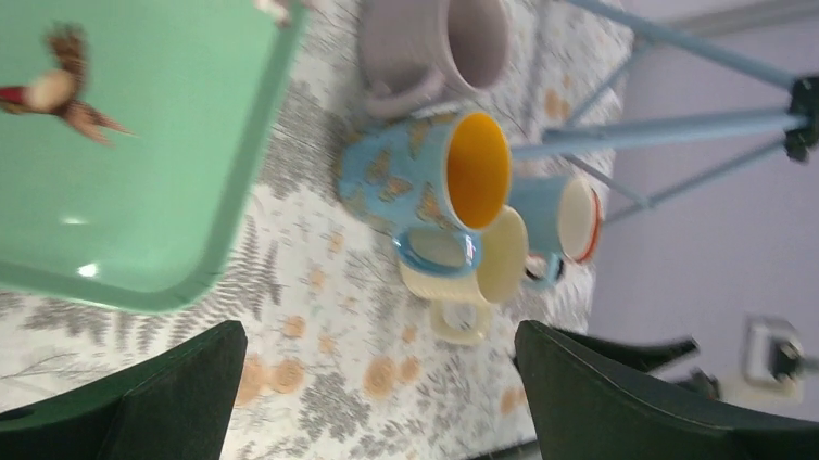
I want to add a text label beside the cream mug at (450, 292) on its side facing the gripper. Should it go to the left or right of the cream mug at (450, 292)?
left

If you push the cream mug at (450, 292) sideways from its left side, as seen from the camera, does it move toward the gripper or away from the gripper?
away from the gripper

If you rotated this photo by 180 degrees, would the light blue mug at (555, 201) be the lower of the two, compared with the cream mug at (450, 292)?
yes

